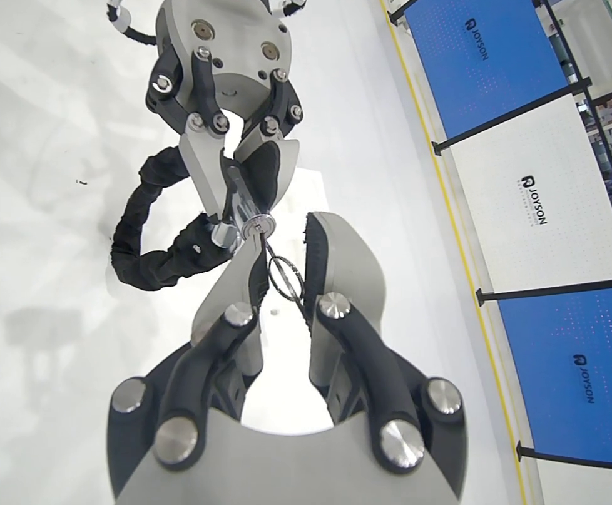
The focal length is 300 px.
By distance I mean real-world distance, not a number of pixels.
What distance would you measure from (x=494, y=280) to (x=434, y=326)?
3.548 feet

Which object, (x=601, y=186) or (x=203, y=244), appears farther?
(x=601, y=186)

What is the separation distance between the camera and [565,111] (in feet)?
7.027

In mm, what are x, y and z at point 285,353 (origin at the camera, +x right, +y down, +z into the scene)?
(-42, 177, 521)

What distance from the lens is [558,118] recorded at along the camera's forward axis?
85.69 inches

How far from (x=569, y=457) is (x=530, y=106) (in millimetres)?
2943

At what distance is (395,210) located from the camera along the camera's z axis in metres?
2.054

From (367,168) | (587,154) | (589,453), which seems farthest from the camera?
(589,453)

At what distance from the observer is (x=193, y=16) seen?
14.5 centimetres

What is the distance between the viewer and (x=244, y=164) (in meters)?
0.177

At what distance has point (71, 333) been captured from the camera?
1.079 feet

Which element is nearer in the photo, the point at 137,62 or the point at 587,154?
the point at 137,62

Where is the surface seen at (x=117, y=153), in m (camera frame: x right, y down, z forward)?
(-0.263, -0.134, 0.392)

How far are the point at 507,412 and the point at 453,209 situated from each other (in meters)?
1.910

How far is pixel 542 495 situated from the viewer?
2.630 metres

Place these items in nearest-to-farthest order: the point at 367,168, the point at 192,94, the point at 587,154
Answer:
the point at 192,94
the point at 367,168
the point at 587,154

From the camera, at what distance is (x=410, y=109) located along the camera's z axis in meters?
2.620

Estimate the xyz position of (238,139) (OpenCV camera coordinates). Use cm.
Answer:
(-12.9, -20.4, 53.5)

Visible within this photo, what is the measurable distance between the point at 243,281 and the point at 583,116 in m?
3.037

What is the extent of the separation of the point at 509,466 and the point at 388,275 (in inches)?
86.88

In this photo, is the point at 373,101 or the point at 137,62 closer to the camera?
the point at 137,62

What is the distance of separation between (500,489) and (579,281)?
1749 mm

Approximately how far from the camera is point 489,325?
2813mm
